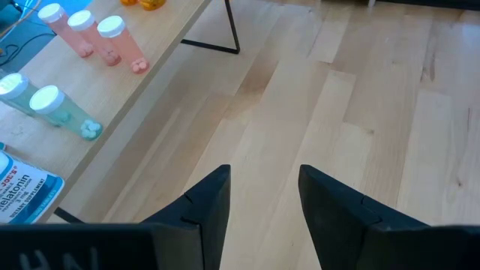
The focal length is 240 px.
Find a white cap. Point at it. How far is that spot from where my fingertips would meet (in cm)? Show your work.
Where the fingertips would meet: at (264, 179), depth ≈ 11.0 cm
White cap: at (49, 97), depth ≈ 20.8 cm
Ahead = object depth - fingertip depth = 20.8 - 11.0 = 9.8 cm
Right of the fingertips ≈ -17.8 cm
Down from the fingertips ≈ -5.4 cm
Distance = √(ahead² + right² + down²) = √(9.8² + (-17.8)² + (-5.4)²) = 21.0 cm
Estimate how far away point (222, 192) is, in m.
0.086
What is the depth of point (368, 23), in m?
0.473
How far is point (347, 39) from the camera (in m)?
0.462
